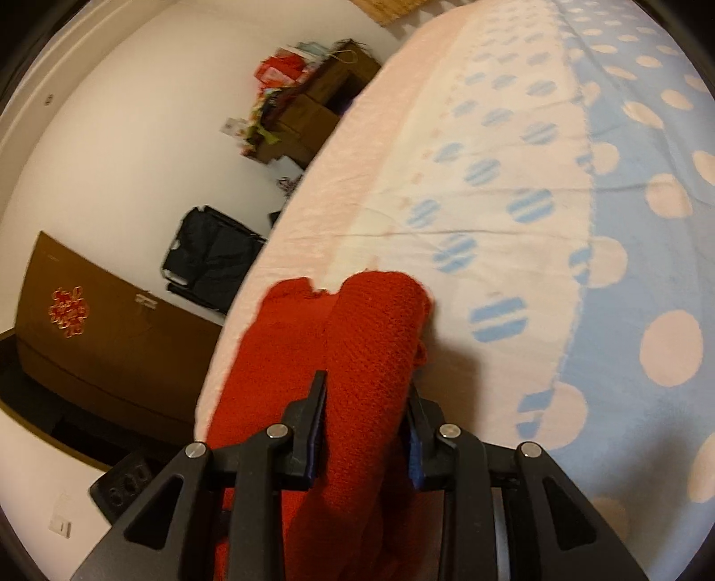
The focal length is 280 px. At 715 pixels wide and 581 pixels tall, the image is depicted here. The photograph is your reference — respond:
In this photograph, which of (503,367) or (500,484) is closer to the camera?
(500,484)

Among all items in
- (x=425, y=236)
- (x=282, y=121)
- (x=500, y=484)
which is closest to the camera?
(x=500, y=484)

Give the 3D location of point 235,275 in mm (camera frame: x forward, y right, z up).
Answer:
(1686, -836, 215)

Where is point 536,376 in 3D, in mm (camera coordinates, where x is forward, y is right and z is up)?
(97, 75, -29)

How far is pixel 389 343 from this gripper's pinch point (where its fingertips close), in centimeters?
4.0

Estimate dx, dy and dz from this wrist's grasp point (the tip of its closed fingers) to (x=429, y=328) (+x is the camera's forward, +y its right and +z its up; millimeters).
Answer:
(26, 38, 25)

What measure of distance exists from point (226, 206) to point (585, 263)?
6.985ft

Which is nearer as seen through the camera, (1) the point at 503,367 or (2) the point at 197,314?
(1) the point at 503,367

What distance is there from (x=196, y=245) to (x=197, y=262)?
0.115 metres

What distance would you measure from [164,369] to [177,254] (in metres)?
0.808

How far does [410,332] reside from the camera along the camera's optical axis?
102 millimetres

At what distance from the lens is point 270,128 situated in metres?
1.371

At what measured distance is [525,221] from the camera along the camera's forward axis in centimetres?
13.0

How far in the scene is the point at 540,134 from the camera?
13.9cm

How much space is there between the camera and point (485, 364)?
0.389ft

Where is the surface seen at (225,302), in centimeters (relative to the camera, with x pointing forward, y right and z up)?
(168.3, -90.7, 3.7)

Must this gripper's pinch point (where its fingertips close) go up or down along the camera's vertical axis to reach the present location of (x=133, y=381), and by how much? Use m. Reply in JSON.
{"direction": "down", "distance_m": 0.486}

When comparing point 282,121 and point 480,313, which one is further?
point 282,121

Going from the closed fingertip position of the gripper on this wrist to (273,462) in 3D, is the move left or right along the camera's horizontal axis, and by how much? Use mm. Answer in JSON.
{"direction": "left", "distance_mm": 26}

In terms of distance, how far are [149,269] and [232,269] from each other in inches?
26.14

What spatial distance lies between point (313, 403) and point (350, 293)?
49 mm

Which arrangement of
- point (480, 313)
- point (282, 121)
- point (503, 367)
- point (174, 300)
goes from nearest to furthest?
point (503, 367)
point (480, 313)
point (282, 121)
point (174, 300)

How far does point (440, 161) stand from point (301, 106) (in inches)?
66.70

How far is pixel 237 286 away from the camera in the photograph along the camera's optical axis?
5.567 ft

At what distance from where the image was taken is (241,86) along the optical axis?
1.563m

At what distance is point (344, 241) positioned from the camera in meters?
0.278

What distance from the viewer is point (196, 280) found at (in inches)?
62.76
